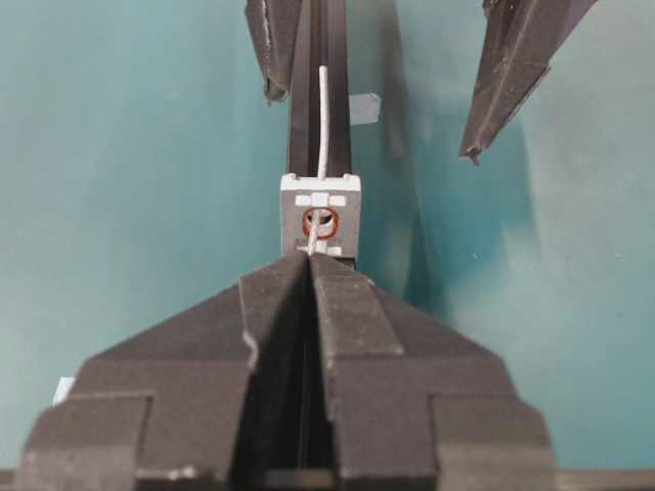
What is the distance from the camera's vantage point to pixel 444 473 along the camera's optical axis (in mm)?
63

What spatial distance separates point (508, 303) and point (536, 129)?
0.077m

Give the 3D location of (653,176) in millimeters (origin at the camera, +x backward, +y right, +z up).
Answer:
(-238, 118, 28)

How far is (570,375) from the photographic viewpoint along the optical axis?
0.640 ft

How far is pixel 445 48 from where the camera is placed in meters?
0.272

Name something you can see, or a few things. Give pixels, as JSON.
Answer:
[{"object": "wire", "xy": [324, 123]}]

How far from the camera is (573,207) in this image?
0.752 feet

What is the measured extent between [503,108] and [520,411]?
0.109m

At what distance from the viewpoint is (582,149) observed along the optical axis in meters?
0.244

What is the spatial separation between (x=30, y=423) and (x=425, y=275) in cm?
12.3

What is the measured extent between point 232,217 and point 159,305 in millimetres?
39

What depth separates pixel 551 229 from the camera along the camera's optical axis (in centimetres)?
22.4

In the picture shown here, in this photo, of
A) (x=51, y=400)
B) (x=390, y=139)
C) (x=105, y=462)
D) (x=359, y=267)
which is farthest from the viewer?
(x=390, y=139)

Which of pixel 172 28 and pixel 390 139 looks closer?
pixel 390 139

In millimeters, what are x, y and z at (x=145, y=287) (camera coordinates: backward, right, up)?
(-205, -55, -10)

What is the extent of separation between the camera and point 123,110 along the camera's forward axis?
245 millimetres

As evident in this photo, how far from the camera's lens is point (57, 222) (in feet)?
0.711

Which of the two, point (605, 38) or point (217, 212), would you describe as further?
point (605, 38)
